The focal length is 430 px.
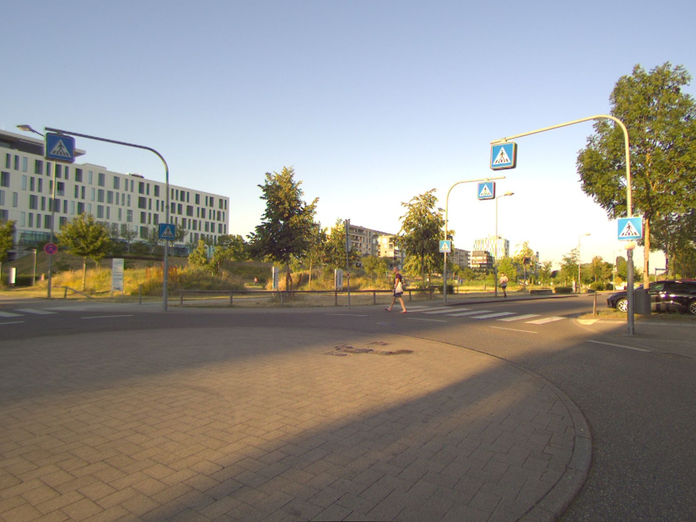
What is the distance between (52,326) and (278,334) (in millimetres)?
5959

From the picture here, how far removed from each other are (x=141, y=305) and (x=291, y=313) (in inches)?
277

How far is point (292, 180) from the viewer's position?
2248 centimetres

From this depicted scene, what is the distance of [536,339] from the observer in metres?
9.68

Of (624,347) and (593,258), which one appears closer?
(624,347)

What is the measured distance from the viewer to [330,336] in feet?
30.5

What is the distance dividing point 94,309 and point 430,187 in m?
19.8

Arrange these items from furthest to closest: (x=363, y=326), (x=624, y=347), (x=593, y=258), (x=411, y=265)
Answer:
(x=593, y=258) → (x=411, y=265) → (x=363, y=326) → (x=624, y=347)

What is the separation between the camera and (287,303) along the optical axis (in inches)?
739

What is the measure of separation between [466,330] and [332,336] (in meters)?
3.66

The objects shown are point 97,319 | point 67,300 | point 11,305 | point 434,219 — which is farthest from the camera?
point 434,219

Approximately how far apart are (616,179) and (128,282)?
28.6 m

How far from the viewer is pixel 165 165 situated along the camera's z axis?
55.6ft

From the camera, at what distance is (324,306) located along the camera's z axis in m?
17.0

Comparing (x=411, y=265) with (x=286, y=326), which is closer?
(x=286, y=326)

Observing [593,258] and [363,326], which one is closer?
[363,326]

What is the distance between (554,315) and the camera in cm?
1612

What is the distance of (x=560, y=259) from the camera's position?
76425 mm

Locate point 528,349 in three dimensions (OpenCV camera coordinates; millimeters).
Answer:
(3529, 1665, 8366)

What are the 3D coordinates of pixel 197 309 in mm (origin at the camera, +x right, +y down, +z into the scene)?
(-5447, 1680, 15472)

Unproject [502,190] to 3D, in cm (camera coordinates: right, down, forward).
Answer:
(1128, -496, 3126)

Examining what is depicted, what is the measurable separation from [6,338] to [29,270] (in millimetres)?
64347

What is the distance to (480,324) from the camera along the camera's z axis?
1209 centimetres
